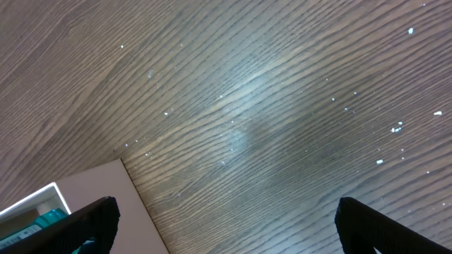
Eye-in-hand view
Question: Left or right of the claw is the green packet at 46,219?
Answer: Looks like left.

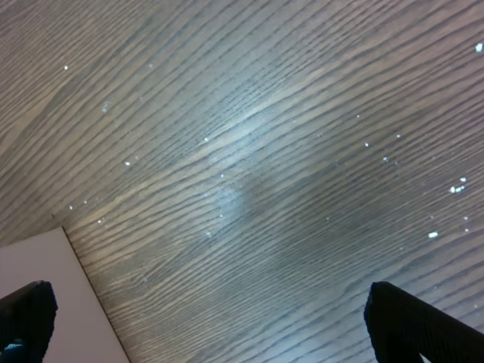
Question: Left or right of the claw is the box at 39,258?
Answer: Looks like left.

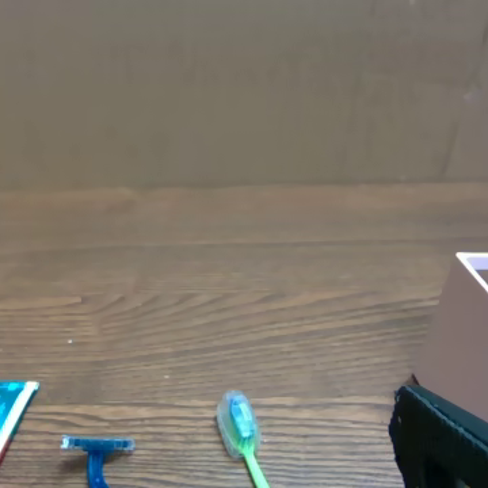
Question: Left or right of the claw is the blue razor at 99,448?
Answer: Looks like left.

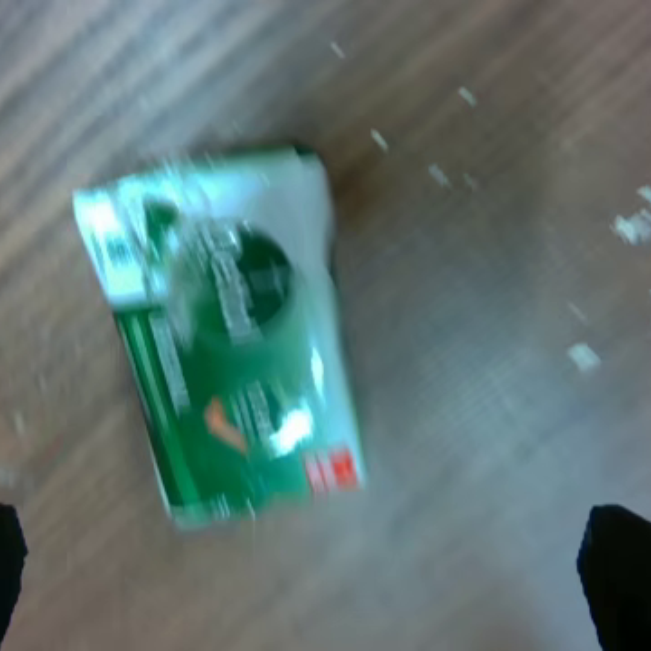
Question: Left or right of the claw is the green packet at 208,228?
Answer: Looks like left.

